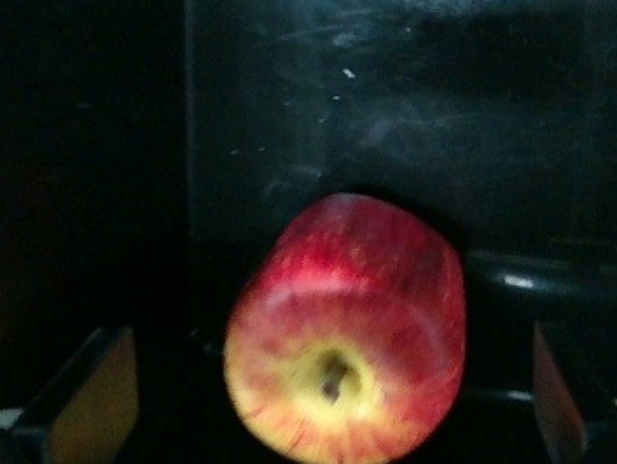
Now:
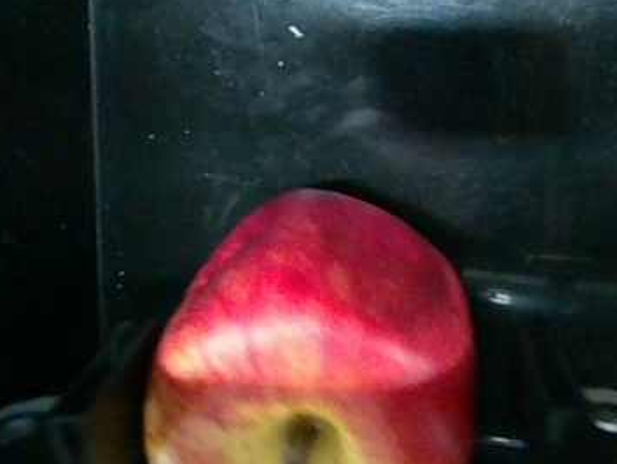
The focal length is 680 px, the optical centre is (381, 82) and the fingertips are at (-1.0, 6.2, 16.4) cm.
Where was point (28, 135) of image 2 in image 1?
[146, 153]
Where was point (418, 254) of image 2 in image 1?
[422, 240]
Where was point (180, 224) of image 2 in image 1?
[254, 220]
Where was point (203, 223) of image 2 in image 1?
[272, 219]
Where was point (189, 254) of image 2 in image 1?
[260, 242]
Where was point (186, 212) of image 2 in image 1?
[258, 210]
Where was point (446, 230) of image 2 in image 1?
[463, 225]
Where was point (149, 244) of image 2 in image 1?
[229, 233]
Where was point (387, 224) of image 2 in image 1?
[400, 219]
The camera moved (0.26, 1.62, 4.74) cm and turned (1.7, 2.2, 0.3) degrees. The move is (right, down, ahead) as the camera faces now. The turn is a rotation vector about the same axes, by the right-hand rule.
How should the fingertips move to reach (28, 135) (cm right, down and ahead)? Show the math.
Same point in image 1: (146, 153)
Lens distortion: small
With the camera's turn undone = (146, 153) rotated by (-1.7, -2.2, -0.3) degrees = (116, 176)
Parallax in x = 116 − 28 = 88 px
Pixels from centre = 116 − 381 = -265 px
Depth = (focal length × move right − pixels from centre × move ahead) / parallax = (680 × 0.26 − (-265) × 4.74) / 88 = (176.8 − (-1256.1)) / 88 = 1432.9 / 88 = 16.3 cm
Right of the camera = (x − centre x) × depth / focal length = (28 − 381) × 16.3 / 680 = -8.5 cm
Down from the camera = (y − centre y) × depth / focal length = (135 − 82) × 16.3 / 680 = 1.3 cm
Offset = (right, down, depth) − fingertips = (-8.5, 1.3, 16.3) − (-1.0, 6.2, 16.4) = (-7.5, -4.9, -0.1) cm
Would closing now pinch that exact spot? no
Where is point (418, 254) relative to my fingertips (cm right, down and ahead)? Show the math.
Same point in image 1: (422, 240)
Lens distortion: too large to triangulate
Depth ≈ 15.2 cm
Right of the camera = (x − centre x) × depth / focal length = (418 − 381) × 15.2 / 680 = 0.8 cm
Down from the camera = (y − centre y) × depth / focal length = (254 − 82) × 15.2 / 680 = 3.8 cm
Offset = (right, down, depth) − fingertips = (0.8, 3.8, 15.2) − (-1.0, 6.2, 16.4) = (1.8, -2.4, -1.2) cm
Would closing now pinch that exact spot? no
